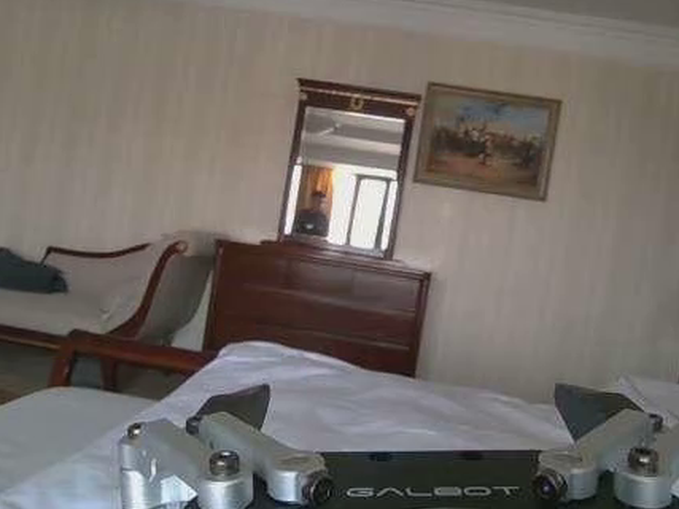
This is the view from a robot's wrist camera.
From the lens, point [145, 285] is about 10.1 feet away.
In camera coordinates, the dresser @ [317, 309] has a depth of 10.6 feet.
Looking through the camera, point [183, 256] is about 10.2 feet away.
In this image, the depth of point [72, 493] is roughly 2.6 feet.
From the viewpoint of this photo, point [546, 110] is 11.6 feet away.
